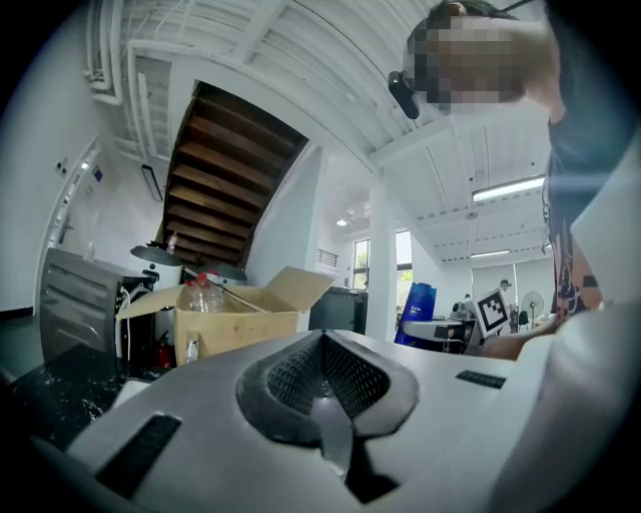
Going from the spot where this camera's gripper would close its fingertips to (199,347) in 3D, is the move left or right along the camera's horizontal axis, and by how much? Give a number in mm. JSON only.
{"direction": "left", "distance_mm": 474}

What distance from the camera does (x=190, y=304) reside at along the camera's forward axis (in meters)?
0.648

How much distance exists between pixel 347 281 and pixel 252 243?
200.28 inches

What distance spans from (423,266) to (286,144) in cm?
658.8

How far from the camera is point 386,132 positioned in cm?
132.5

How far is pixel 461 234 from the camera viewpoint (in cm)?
309.0

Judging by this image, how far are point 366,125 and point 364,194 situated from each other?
3.964 m

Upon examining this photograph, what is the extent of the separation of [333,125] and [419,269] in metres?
6.440

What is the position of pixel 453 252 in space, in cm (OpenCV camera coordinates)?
(457.6, -10.5, 426.0)

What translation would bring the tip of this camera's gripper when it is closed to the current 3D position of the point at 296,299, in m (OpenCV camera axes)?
(-0.147, 0.193, 0.724)

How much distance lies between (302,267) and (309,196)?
0.658 meters

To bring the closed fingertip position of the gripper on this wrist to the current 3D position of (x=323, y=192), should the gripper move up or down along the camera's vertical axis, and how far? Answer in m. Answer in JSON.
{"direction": "up", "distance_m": 0.627}

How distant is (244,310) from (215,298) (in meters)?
0.232

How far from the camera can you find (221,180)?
1.514m

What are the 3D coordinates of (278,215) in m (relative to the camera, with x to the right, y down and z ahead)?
(-0.537, -0.509, 1.837)

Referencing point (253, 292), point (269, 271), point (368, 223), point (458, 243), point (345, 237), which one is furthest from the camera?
point (345, 237)

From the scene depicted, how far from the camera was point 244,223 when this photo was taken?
204.0 cm

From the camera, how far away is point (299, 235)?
4.106 feet

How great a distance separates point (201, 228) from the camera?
1873 mm

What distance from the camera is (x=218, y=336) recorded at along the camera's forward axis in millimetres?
481

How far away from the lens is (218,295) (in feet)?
2.559

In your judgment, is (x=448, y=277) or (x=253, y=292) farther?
(x=448, y=277)

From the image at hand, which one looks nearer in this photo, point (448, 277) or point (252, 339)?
point (252, 339)

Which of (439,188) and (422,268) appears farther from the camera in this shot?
(422,268)

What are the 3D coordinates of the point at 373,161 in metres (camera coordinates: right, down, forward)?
(0.619, -1.130, 1.583)

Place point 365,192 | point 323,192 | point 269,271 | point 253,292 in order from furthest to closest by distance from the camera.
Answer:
point 365,192
point 269,271
point 323,192
point 253,292

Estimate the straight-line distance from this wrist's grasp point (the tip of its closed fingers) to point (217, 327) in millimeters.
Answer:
595
